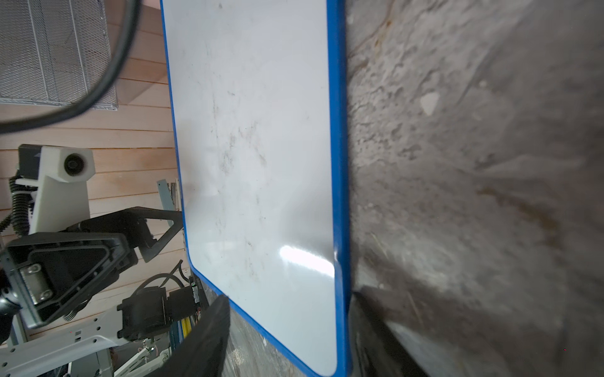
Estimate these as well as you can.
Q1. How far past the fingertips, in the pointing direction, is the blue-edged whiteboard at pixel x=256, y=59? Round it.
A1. around 7 cm

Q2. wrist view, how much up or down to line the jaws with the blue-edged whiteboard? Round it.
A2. up: 9 cm

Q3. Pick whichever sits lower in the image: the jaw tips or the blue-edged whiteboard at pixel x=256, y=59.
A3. the jaw tips

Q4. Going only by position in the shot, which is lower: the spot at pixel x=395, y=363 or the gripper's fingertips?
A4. the spot at pixel x=395, y=363

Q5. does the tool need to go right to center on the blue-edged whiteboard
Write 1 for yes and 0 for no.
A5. 0

